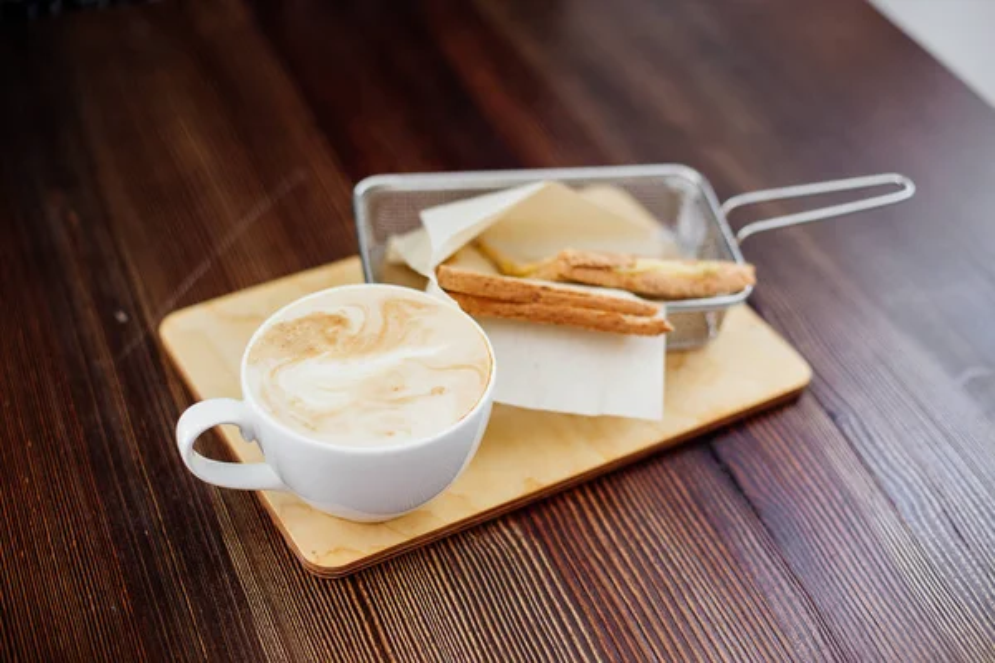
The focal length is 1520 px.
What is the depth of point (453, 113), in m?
0.825
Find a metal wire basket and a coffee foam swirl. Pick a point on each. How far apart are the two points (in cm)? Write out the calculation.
Metal wire basket: pixel (642, 184), depth ≈ 75.7 cm
Coffee foam swirl: pixel (368, 367), depth ≈ 57.6 cm
Gap across the image ≈ 14.9 cm
Depth gap = 75.7 − 57.6 = 18.1 cm
Straight-line distance = √(gap across the image² + depth gap²) = √(14.9² + 18.1²) = 23.4 cm
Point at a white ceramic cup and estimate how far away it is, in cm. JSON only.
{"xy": [332, 463], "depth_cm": 54.5}
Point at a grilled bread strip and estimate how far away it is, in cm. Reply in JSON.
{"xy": [634, 272], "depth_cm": 66.9}
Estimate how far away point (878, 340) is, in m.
0.713
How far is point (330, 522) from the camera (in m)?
0.596
